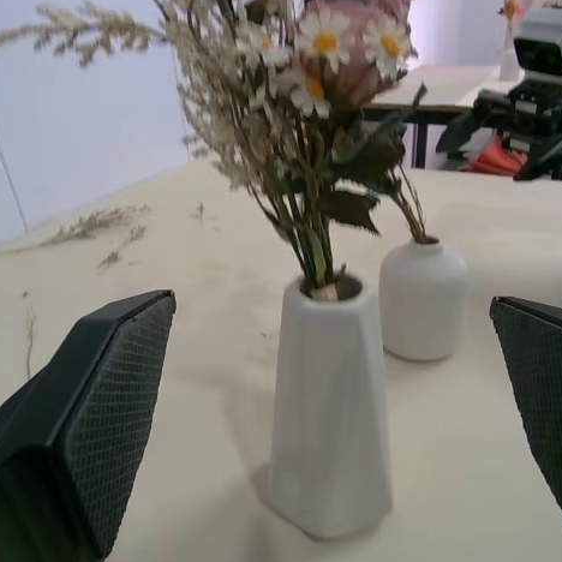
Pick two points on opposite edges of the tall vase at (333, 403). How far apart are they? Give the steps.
True span ≈ 5.1 cm
Opposite edges: (274, 407), (384, 401)
Apparent span = √((384 - 274)² + (407 - 401)²) = 110 px
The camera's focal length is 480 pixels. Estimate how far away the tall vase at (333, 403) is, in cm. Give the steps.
Distance from the camera = focal length × true span / apparent span = 480 × 5.1 / 110 = 22.3 cm
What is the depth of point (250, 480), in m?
0.275
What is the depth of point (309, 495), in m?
0.227
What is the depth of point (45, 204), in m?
0.644
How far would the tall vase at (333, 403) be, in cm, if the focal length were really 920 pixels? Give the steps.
Distance from the camera = focal length × true span / apparent span = 920 × 5.1 / 110 = 42.7 cm
